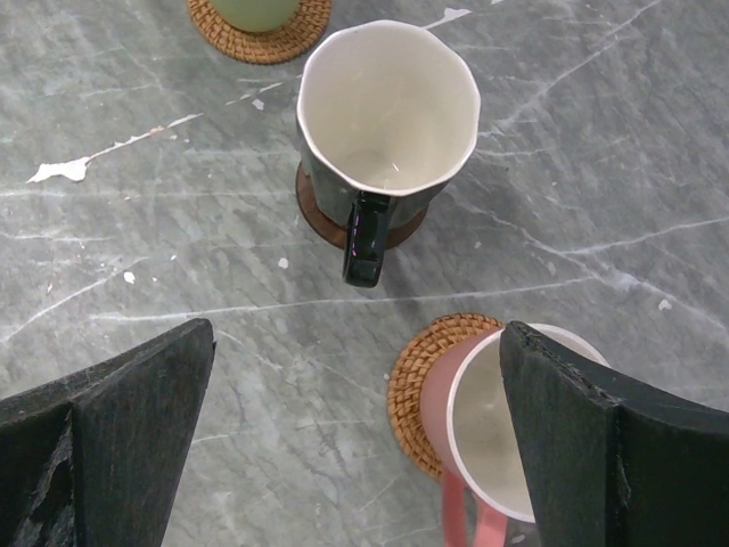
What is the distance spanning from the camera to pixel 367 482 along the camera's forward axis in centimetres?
30.1

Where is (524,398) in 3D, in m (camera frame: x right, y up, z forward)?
(0.041, -0.032, 0.124)

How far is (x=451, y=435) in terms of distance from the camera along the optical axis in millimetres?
204

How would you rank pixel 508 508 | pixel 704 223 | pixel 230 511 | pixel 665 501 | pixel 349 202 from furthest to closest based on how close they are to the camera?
pixel 704 223
pixel 230 511
pixel 349 202
pixel 508 508
pixel 665 501

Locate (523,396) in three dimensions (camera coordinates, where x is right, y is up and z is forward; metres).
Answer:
(0.040, -0.031, 0.124)

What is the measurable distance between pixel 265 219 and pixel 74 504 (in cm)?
25.3

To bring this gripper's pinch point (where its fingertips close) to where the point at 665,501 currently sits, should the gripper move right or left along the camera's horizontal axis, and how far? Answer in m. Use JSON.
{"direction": "right", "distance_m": 0.043}

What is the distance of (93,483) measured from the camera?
0.293 feet

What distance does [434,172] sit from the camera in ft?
0.86

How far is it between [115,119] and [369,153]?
6.67 inches

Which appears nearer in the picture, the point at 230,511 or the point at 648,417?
the point at 648,417

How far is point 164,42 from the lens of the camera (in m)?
0.34

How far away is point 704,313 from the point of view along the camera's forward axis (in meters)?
0.34

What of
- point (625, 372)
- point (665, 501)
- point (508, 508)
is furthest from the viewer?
point (625, 372)

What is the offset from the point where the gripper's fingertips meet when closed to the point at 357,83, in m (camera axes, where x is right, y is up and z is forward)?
(-0.001, 0.112, 0.096)

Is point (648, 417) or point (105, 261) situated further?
point (105, 261)

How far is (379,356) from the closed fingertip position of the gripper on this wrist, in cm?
17.0

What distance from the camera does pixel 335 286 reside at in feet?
1.05

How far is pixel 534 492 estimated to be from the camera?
118 millimetres

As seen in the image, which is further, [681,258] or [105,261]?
[681,258]

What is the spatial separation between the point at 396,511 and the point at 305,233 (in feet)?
0.60

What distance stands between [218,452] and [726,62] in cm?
47.8

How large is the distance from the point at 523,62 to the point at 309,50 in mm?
160

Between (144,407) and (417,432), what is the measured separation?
0.735 ft

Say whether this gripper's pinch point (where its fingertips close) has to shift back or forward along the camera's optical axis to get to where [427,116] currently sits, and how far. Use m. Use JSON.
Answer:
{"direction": "forward", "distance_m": 0.112}

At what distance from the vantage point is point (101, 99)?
0.33m

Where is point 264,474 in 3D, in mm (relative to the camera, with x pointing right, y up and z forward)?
(-60, -120, 296)
